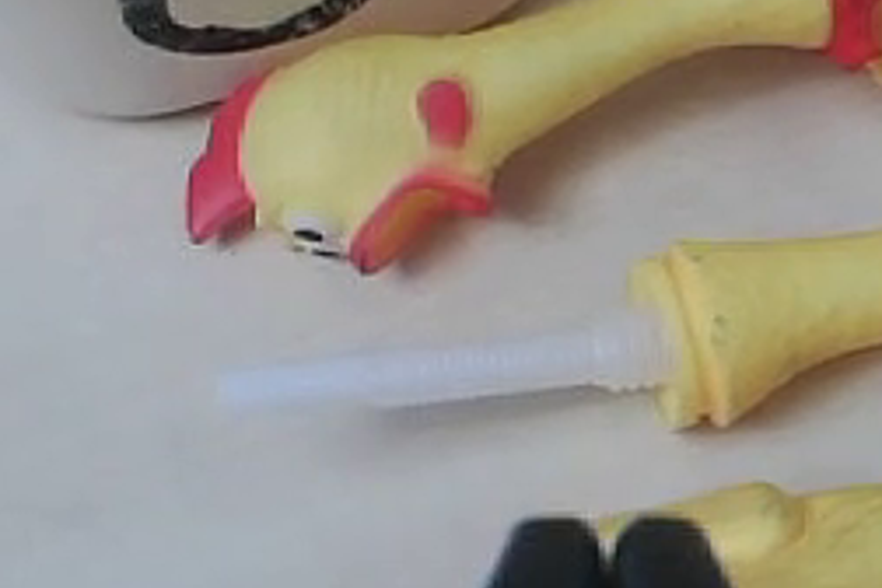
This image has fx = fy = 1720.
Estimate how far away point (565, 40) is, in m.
0.393
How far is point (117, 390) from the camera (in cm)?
39.1
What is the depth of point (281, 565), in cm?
36.6
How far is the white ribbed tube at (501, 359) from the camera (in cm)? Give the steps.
True span ≈ 9.7 cm
Edge pixels: (218, 381), (671, 346)
Span in pixels = √((671 - 218)² + (381 - 346)²) = 454 px
Depth = focal length · true span / span in pixels = 1720 · 9.7 / 454 = 36.7 cm
